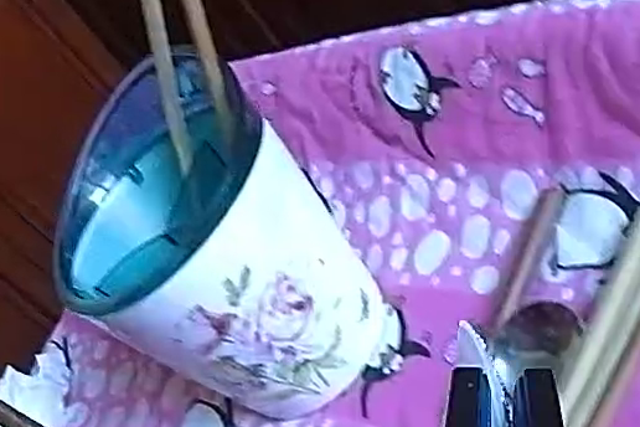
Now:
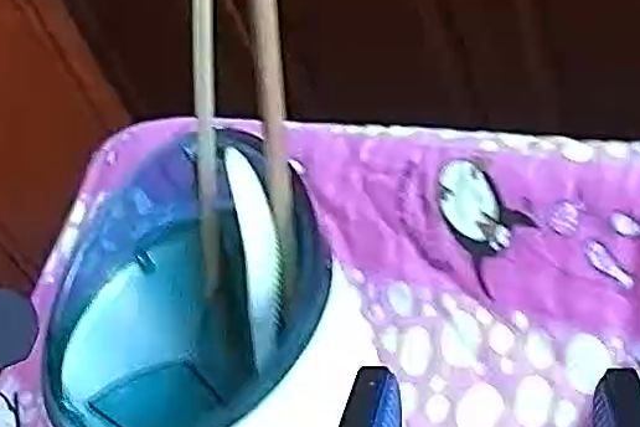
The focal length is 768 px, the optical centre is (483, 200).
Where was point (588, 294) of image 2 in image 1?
[510, 135]
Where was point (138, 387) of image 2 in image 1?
[129, 264]
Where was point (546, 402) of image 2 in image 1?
[486, 233]
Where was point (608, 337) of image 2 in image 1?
[532, 168]
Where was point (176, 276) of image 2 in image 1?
[158, 174]
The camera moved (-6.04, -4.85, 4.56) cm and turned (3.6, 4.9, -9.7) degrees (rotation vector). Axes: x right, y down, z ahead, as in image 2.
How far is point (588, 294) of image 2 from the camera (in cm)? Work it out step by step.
In image 1: (510, 135)
Lens distortion: small
Without the rotation = (510, 135) rotated by (-3.6, -4.9, 9.7) degrees = (451, 183)
Parallax in x = 451 - 588 = -137 px
Pixels from centre = 451 - 483 = -32 px
Depth = (focal length * move right - pixels from centre * move ahead) / parallax = (768 * (-6.04) - (-32) * 4.56) / (-137) = (-4638.72 - (-145.92)) / (-137) = -4492.8 / (-137) = 32.8 cm
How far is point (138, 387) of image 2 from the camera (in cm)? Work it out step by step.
In image 1: (129, 264)
Lens distortion: too large to triangulate
Depth by eye ~ 26.5 cm
